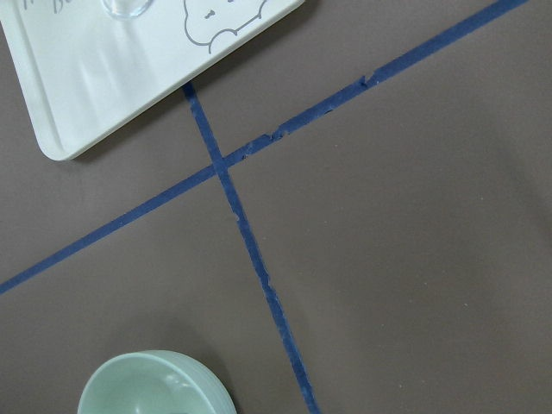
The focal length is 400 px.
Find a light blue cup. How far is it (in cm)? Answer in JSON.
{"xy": [148, 381], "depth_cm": 33.6}
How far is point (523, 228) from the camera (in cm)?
24.7
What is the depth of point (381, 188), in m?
0.279
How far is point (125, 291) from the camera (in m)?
0.364
